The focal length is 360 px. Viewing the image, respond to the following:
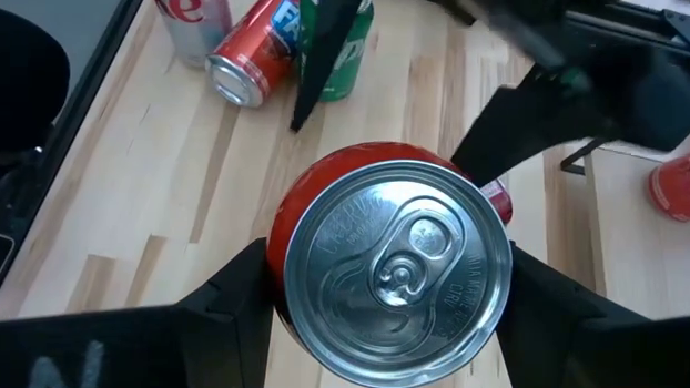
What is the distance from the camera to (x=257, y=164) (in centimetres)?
36.4

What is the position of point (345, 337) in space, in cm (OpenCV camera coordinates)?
(0.0, 3.6, 8.9)

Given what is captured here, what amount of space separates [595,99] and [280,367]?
0.291 meters

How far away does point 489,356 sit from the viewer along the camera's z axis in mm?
333

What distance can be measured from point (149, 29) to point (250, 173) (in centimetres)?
20.5

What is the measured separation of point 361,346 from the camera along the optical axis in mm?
90

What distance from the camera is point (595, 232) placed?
1.163ft

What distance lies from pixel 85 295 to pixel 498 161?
33.4 cm

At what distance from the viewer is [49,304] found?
0.967 ft

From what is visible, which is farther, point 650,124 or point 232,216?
point 232,216

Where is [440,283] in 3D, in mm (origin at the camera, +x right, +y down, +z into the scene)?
(25, 23, 92)

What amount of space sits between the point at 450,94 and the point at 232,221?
0.290m

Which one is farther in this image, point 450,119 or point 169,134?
point 450,119

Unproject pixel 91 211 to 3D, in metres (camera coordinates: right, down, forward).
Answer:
(-0.229, 0.015, 0.325)

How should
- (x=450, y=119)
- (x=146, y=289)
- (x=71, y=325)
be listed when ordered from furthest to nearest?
(x=450, y=119) > (x=146, y=289) > (x=71, y=325)

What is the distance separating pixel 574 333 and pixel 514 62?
0.483 meters

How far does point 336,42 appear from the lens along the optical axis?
0.140 metres

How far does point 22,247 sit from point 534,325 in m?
0.390

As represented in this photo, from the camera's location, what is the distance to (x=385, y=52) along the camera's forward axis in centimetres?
43.8

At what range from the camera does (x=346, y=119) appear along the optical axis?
15.66 inches

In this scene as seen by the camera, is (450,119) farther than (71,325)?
Yes

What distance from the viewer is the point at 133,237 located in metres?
0.322

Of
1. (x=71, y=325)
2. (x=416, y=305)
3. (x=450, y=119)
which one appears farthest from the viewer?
(x=450, y=119)
